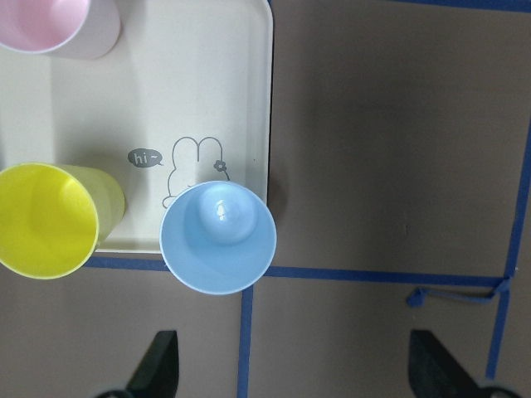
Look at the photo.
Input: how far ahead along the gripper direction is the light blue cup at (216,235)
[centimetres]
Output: Around 16.6 cm forward.
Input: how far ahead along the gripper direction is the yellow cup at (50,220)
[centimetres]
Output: Around 13.8 cm forward.
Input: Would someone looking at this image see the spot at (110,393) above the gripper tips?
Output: No.
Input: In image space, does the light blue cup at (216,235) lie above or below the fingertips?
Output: In the image, the light blue cup at (216,235) is above the fingertips.
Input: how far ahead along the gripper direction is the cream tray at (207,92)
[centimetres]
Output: Around 16.7 cm forward.
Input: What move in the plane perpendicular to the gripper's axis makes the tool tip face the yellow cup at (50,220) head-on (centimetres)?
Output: Go 18.1 cm left and 2.7 cm up.
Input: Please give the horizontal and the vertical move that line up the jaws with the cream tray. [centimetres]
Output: Just 6.2 cm left and 12.7 cm up.
